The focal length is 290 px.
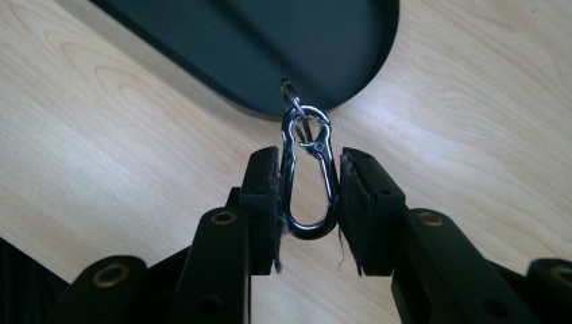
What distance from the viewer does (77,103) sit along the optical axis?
0.21 m

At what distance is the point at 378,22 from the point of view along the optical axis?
0.746ft

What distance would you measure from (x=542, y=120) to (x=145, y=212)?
12.82 inches

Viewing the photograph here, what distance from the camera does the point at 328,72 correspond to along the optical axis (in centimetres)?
22.5

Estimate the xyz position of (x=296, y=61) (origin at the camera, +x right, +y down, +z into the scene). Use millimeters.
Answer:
(8, -76, 223)

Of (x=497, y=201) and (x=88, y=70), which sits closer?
(x=88, y=70)

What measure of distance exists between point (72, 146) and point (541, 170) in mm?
370

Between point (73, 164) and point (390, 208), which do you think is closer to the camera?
point (390, 208)

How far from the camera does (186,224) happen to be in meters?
0.22

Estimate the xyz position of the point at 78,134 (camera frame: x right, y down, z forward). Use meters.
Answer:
(-0.153, -0.020, 0.215)

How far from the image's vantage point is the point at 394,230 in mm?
77

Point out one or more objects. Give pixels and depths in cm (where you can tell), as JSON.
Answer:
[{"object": "small silver carabiner", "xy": [309, 177], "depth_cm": 22.6}, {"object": "tiny ring", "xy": [292, 95]}]

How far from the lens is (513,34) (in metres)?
0.24

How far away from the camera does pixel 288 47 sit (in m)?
0.22

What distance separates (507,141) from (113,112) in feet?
1.02

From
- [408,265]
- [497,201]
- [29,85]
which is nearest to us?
[408,265]

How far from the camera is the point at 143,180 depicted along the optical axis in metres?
0.22

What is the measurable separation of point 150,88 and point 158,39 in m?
0.04
